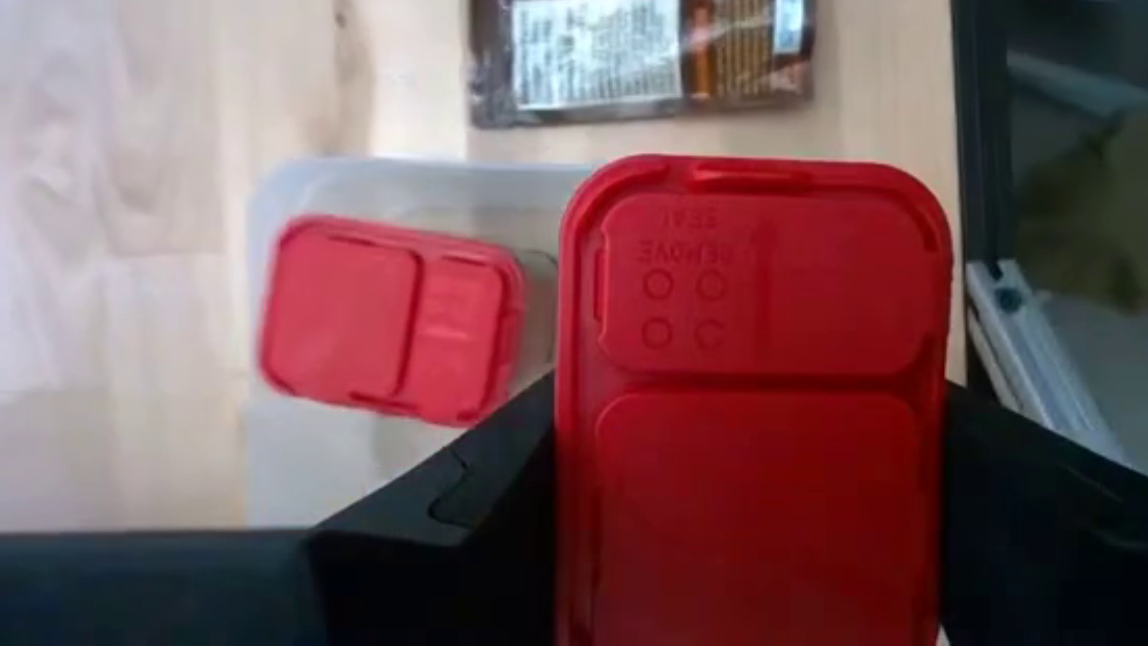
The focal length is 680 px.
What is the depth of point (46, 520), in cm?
25.2
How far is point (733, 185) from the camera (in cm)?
7.7
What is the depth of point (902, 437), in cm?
7.6
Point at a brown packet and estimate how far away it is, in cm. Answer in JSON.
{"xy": [642, 11], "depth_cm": 23.9}
